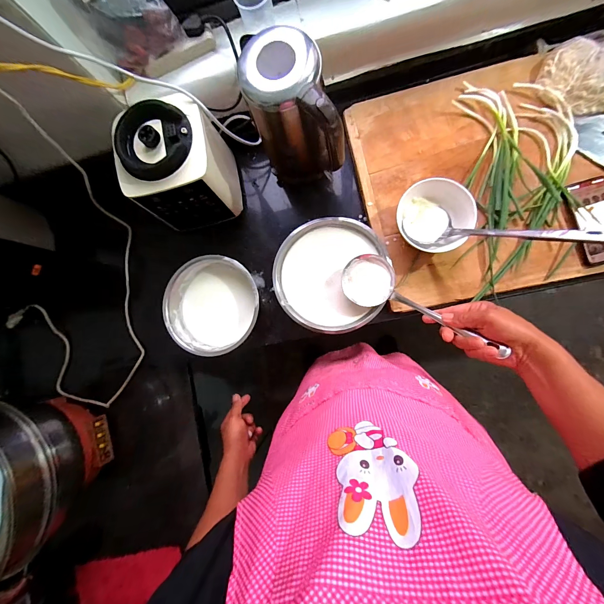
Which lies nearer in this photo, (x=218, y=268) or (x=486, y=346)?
(x=486, y=346)

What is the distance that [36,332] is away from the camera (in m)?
0.792

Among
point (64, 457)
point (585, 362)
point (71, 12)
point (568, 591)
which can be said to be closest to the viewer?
point (568, 591)

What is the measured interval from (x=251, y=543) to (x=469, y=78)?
2.803 ft

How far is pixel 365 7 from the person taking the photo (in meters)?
0.532

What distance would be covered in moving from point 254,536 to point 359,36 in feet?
2.546

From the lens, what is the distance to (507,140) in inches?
22.57

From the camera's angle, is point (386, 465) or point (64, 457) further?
point (64, 457)

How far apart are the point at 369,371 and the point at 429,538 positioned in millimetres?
284

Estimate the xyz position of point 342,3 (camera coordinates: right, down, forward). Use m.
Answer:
(0.075, -0.556, 0.538)

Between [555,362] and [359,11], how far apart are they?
677 mm

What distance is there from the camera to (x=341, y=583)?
6.79 inches

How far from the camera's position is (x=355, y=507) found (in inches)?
8.42

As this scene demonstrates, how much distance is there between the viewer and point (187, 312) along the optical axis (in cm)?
66.4

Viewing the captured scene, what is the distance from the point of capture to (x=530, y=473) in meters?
1.267

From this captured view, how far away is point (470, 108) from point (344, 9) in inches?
12.38

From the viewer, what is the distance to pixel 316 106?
0.430 meters

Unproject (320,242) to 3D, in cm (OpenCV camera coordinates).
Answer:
(4.2, -13.2, 63.5)

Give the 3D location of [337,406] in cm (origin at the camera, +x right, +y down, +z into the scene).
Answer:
(4.5, 13.1, 36.3)

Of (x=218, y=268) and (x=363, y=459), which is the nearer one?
(x=363, y=459)

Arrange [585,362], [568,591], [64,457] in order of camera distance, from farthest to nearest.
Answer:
[585,362] → [64,457] → [568,591]

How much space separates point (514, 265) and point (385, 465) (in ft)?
1.750

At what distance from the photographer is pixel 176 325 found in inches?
24.92
